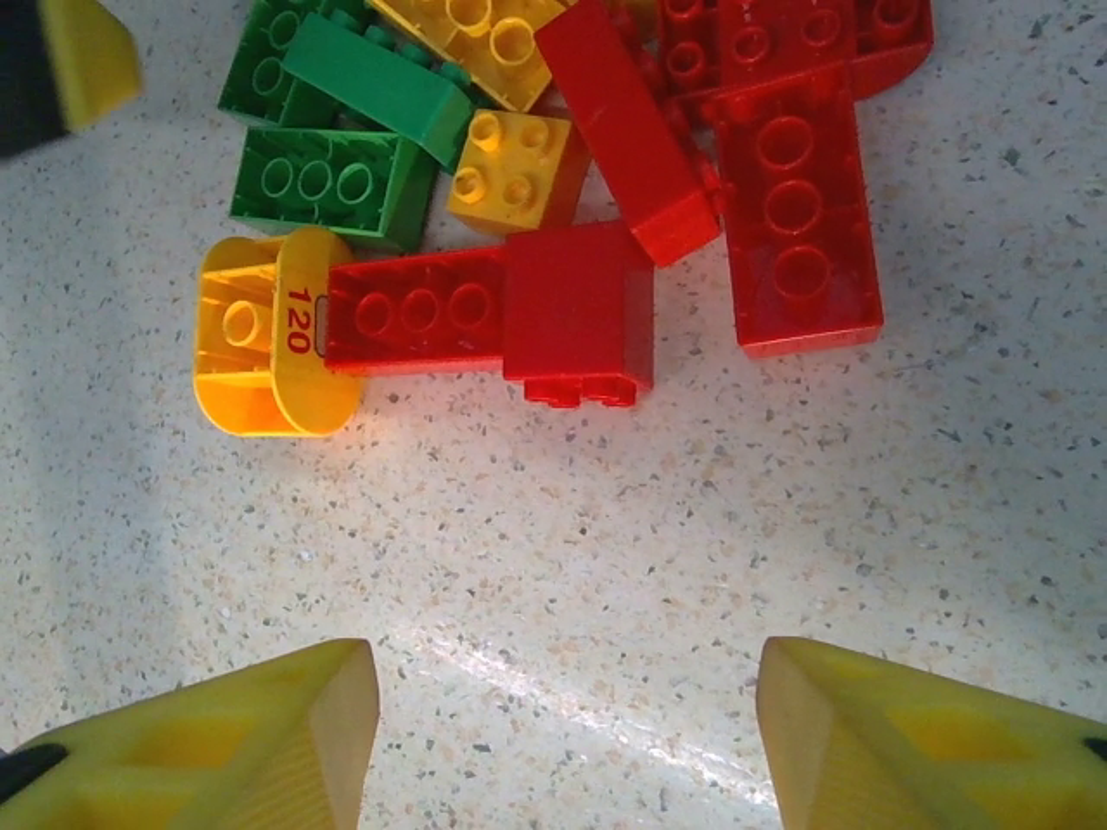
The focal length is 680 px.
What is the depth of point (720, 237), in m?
0.185
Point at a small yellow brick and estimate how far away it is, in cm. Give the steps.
Location: (524, 163)
Edge pixels: (461, 163), (580, 187)
Span in pixels = √((580 - 461)² + (187 - 163)²) = 121 px
True span ≈ 3.5 cm
Depth = focal length × true span / span in pixels = 680 × 3.5 / 121 = 19.7 cm
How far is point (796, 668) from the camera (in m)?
0.079
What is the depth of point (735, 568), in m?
0.177
